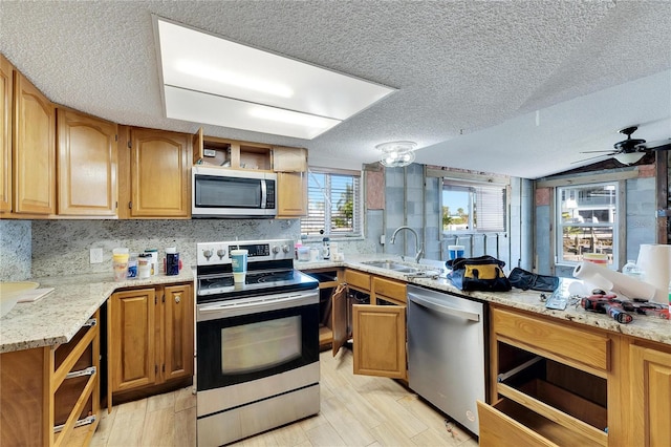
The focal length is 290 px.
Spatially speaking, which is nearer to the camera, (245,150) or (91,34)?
(91,34)

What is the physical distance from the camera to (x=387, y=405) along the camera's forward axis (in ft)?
6.66

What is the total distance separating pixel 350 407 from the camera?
201 centimetres

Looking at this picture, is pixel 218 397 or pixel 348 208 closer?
pixel 218 397

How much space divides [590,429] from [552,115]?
2.70m

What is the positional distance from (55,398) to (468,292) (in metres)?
2.10

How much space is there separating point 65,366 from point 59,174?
1284 millimetres

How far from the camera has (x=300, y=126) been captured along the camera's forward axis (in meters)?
2.27

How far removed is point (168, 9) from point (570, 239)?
21.6ft

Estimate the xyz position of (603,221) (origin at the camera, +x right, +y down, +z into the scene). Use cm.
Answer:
(445, -3, 485)

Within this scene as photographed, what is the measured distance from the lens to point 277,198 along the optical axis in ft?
9.18

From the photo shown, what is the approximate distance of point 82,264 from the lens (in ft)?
7.61

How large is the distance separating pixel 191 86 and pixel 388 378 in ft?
7.99

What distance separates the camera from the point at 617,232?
465 cm

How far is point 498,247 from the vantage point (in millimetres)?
5102

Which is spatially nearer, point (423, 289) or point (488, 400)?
point (488, 400)

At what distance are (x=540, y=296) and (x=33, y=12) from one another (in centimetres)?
246

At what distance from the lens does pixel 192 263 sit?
2689 millimetres

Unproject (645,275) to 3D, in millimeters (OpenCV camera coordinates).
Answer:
(1494, 250, 1407)

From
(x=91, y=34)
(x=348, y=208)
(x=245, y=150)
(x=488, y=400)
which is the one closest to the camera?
(x=91, y=34)

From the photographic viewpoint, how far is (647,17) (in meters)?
1.15

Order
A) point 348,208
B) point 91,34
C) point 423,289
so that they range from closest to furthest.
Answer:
point 91,34 < point 423,289 < point 348,208

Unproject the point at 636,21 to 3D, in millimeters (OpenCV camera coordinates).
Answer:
(1208, -809, 1170)
